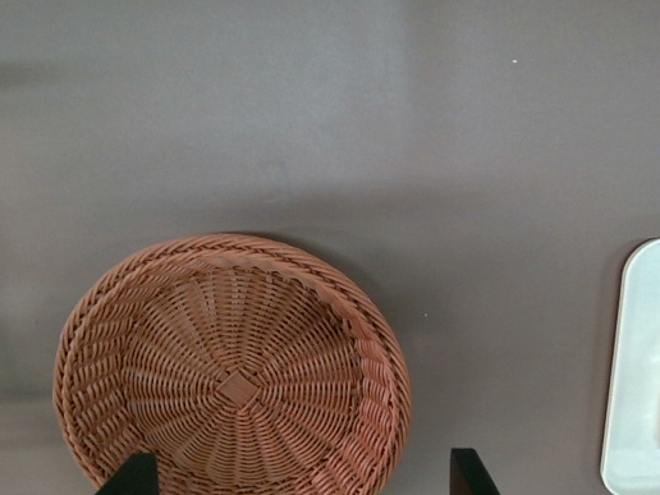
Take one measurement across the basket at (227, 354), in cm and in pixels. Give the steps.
Actual span ≈ 29.1 cm
Edge pixels: (93, 286), (375, 493)
Span in pixels = √((375 - 93)² + (493 - 286)²) = 350 px
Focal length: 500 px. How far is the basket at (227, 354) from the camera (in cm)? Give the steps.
Distance from the camera = focal length × actual span / span in pixels = 500 × 29.1 / 350 = 41.6 cm
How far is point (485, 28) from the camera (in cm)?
39.1
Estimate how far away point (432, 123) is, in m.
0.409
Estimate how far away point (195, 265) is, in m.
0.402
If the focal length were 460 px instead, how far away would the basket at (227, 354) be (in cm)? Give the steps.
Distance from the camera = focal length × actual span / span in pixels = 460 × 29.1 / 350 = 38.2 cm
